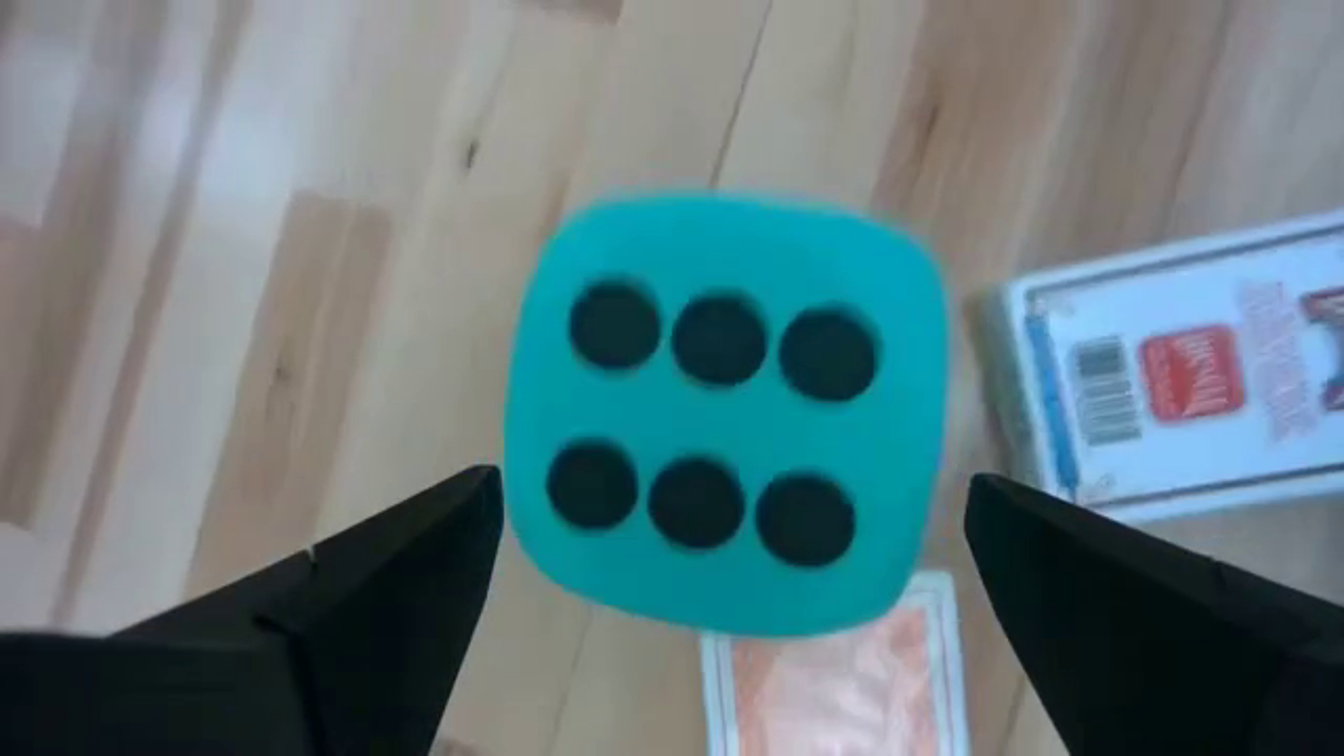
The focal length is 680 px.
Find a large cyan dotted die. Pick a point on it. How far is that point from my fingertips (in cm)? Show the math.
Where the fingertips would meet: at (738, 497), depth ≈ 10.9 cm
Large cyan dotted die: at (729, 376), depth ≈ 10.9 cm
Forward = object depth − fingertip depth = 10.9 − 10.9 = 0.0 cm
Right of the fingertips ≈ -0.1 cm
Down from the fingertips ≈ -1.9 cm
Straight-line distance = √(forward² + right² + down²) = √(0.0² + (-0.1)² + (-1.9)²) = 1.9 cm
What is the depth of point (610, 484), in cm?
11.1
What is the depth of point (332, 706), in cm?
6.4
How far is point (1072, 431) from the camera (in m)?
0.17
